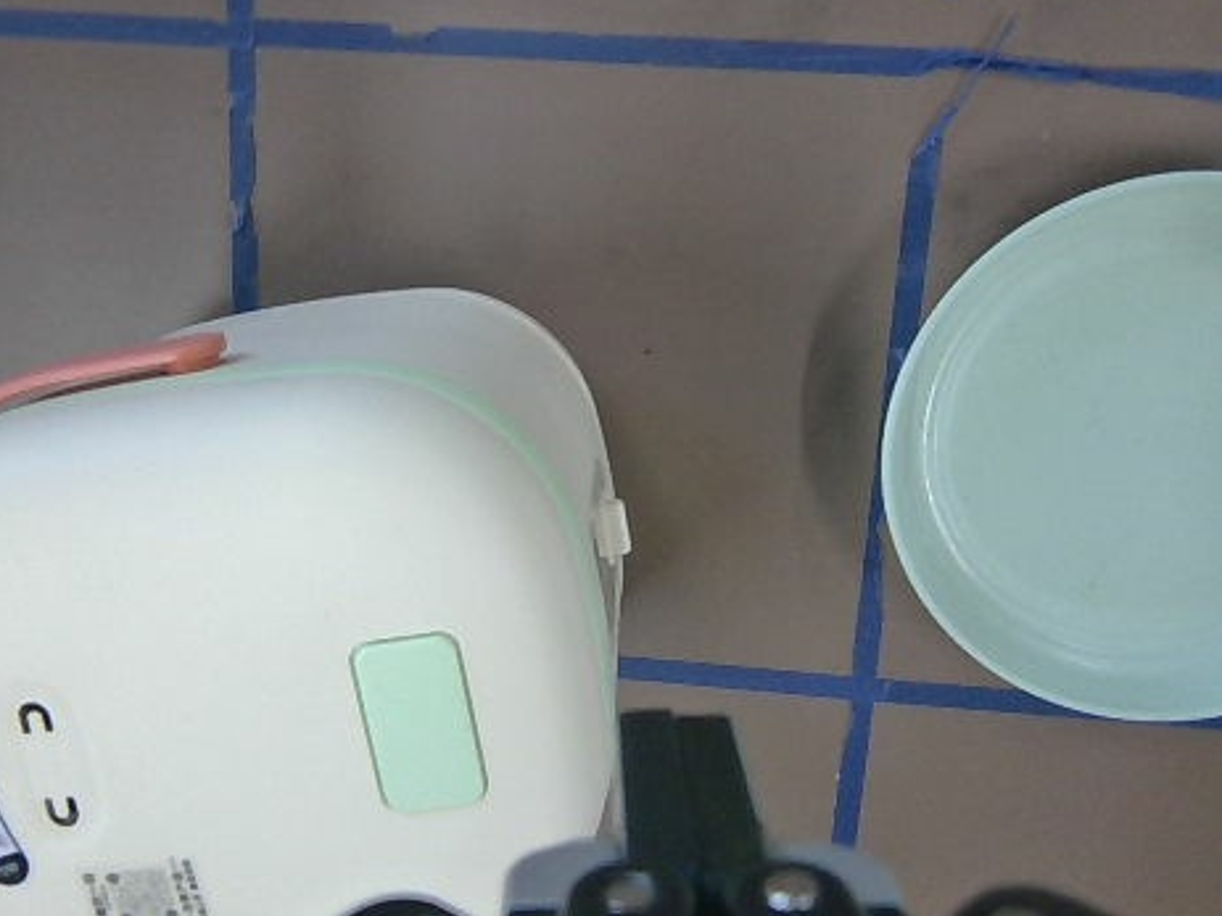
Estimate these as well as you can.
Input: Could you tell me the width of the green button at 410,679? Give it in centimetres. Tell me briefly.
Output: The physical width of the green button at 410,679 comes out to 2.5 centimetres.
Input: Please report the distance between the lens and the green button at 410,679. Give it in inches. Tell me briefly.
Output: The green button at 410,679 has a depth from the camera of 11.2 inches.
